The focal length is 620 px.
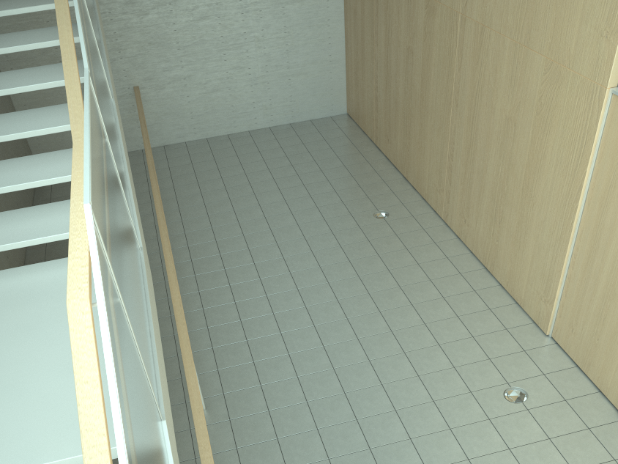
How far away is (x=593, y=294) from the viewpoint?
479cm

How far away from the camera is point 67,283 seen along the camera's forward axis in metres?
2.26

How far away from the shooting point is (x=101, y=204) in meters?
2.48

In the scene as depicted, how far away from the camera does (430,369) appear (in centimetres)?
517

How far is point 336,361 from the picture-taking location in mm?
5348

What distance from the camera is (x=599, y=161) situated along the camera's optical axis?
4.63 metres

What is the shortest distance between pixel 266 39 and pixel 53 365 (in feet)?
24.2

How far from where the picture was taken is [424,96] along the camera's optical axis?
743cm

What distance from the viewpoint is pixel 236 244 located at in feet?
23.8

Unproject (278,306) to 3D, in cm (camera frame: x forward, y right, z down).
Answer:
(612, -30, 71)

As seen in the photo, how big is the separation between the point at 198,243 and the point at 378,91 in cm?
328

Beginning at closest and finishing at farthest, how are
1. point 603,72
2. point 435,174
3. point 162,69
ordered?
point 603,72, point 435,174, point 162,69

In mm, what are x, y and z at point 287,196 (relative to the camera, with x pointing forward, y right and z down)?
(8173, -271, -411)

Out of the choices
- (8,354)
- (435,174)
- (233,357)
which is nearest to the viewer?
(8,354)

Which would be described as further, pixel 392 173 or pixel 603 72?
pixel 392 173

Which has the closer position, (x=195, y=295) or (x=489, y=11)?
(x=489, y=11)

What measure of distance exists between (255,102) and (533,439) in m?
6.99

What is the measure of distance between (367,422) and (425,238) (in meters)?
2.85

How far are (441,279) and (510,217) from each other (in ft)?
2.95

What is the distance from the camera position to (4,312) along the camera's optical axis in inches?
139

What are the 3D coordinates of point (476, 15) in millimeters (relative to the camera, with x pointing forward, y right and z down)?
(6092, 1445, -1790)

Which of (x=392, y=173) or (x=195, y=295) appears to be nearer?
(x=195, y=295)

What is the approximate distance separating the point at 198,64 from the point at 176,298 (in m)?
5.51
